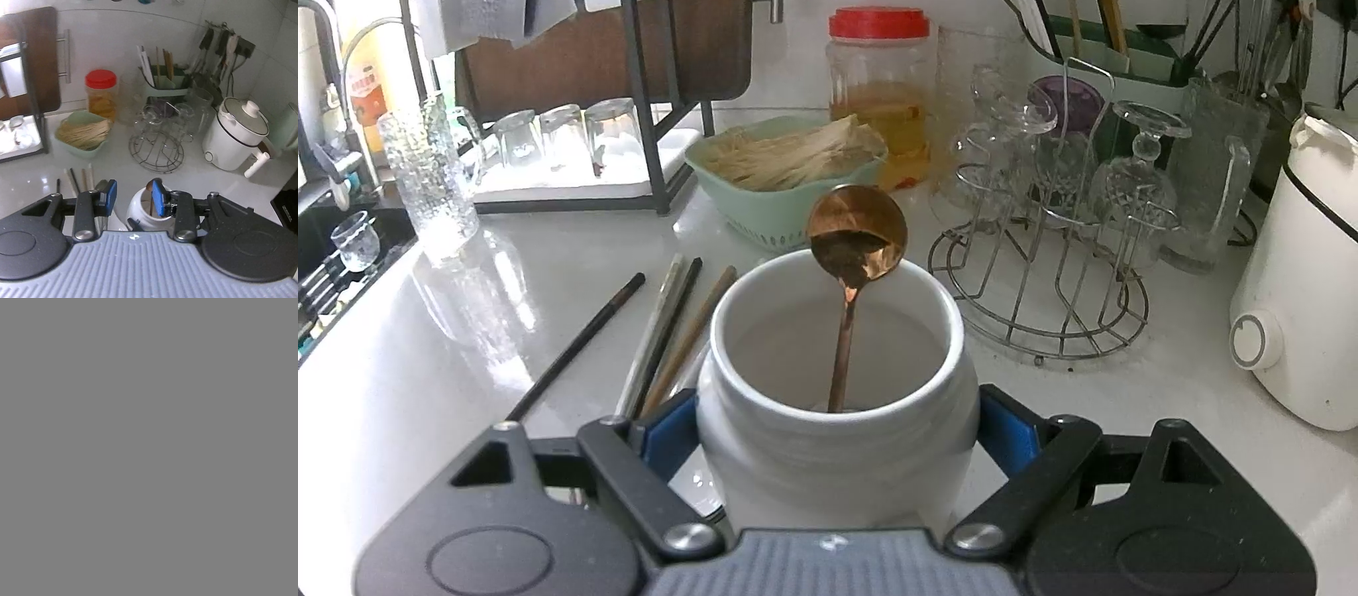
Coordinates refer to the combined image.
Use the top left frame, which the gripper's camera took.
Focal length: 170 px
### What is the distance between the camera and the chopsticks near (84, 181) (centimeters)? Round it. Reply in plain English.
The depth of the chopsticks near (84, 181) is 40 centimeters.

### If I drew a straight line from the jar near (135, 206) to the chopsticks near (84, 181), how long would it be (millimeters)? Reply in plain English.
The vector from the jar near (135, 206) to the chopsticks near (84, 181) has a length of 185 millimeters.

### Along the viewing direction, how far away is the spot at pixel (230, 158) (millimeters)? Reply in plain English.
Measured from the camera, the spot at pixel (230, 158) is 489 millimeters away.

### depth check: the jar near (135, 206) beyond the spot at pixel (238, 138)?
No.

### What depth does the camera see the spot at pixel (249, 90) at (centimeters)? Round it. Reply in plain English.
In this image, the depth of the spot at pixel (249, 90) is roughly 92 centimeters.

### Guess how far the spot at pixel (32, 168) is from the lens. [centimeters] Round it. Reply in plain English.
The spot at pixel (32, 168) has a depth from the camera of 39 centimeters.

